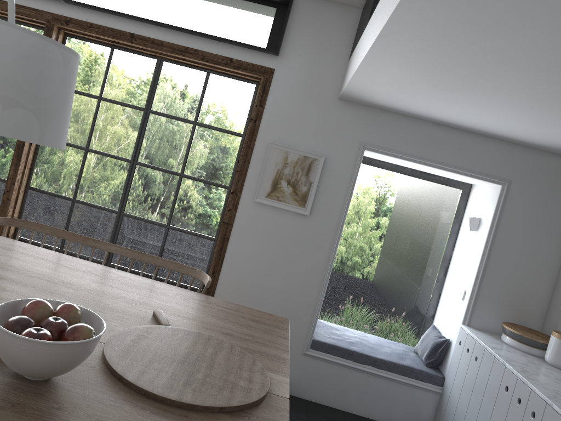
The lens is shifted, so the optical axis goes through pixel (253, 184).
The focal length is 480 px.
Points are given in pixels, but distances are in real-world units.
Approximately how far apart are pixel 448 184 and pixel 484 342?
1426 millimetres

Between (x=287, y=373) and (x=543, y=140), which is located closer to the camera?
(x=287, y=373)

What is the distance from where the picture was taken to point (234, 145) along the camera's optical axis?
3.88m

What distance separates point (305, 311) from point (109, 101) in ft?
7.52

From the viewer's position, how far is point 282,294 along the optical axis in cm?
373

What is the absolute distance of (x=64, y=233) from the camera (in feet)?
9.76

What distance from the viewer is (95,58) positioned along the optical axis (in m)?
3.96

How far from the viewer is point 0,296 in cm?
187

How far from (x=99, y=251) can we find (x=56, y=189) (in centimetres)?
63

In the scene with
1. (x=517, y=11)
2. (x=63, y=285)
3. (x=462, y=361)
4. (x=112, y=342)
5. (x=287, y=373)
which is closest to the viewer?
(x=517, y=11)

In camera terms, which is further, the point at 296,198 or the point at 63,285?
the point at 296,198

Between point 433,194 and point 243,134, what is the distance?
175cm

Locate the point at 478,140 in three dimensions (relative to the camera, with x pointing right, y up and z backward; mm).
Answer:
(1680, 327, -3600)

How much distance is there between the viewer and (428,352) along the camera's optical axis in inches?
150

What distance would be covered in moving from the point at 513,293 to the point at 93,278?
3.00 meters

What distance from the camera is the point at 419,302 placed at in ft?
13.9

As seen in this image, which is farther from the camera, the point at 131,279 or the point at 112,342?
the point at 131,279

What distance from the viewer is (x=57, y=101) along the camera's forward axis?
1.37m

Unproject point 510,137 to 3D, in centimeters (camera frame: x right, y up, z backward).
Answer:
(181, 33, -339)

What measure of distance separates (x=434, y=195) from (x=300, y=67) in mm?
1661

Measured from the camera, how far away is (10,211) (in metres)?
3.92

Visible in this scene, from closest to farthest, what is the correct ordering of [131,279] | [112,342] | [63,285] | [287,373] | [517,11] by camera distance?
[517,11] → [112,342] → [287,373] → [63,285] → [131,279]

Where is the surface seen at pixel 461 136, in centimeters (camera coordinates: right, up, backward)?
(156, 36, -361)
